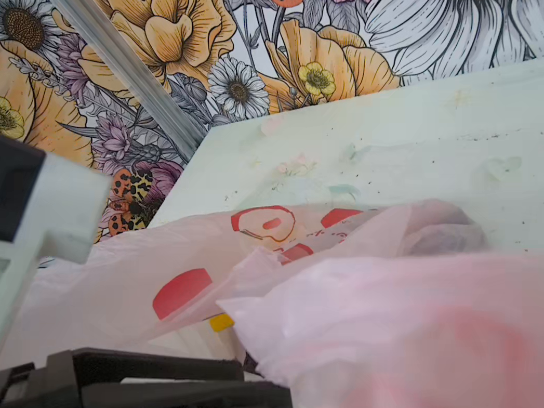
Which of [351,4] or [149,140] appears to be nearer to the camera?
[351,4]

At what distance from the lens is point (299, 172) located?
540mm

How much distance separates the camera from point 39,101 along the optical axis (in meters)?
0.650

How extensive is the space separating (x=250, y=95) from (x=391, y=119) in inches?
11.76

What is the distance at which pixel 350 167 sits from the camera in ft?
1.589

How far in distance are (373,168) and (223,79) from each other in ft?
1.213

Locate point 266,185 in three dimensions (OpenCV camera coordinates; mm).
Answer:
(-6, -24, 566)

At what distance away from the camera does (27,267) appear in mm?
116

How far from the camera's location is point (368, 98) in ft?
1.853

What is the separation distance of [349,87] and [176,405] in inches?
21.69

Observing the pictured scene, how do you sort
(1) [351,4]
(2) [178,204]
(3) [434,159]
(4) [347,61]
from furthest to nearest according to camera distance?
(2) [178,204], (4) [347,61], (1) [351,4], (3) [434,159]

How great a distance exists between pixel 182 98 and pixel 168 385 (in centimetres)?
73.0

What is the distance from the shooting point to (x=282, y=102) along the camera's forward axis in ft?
2.222

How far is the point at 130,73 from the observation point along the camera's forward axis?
75.8 centimetres

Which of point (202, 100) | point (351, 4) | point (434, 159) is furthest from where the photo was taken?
point (202, 100)

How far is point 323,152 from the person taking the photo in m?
0.540

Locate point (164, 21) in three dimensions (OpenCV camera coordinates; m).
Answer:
(-0.176, -0.282, 0.662)

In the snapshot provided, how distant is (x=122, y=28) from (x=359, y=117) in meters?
0.467

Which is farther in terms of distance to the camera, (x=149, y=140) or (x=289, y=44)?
(x=149, y=140)

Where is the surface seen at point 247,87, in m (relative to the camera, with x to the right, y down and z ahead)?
(-0.040, -0.197, 0.690)

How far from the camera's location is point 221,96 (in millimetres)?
739

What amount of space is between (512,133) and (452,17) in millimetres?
167

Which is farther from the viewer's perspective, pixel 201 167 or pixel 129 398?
pixel 201 167
